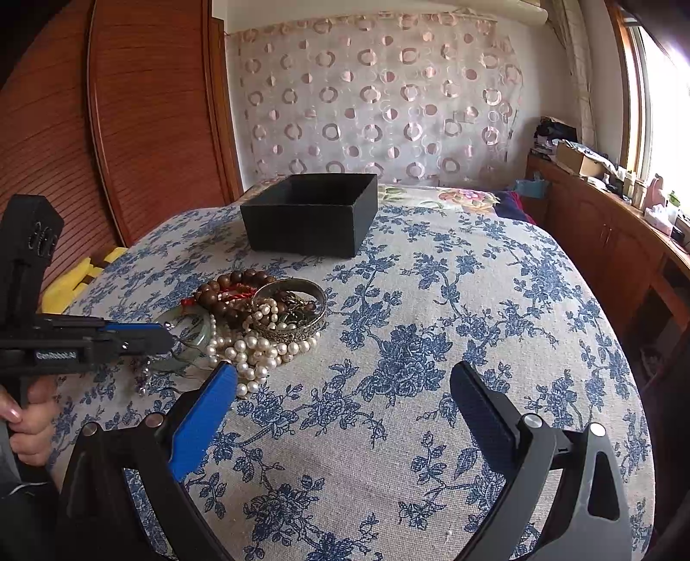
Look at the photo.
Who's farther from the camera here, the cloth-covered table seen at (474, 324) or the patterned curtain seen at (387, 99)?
the patterned curtain
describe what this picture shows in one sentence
Gripper jaws with blue pads face a pile of beads and bangles on a blue floral cloth, with an open black box behind and a second gripper held by a hand on the left.
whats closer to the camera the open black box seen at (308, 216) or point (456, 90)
the open black box seen at (308, 216)
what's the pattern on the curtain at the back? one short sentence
It has rings and dots on a pale background.
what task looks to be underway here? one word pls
Sorting
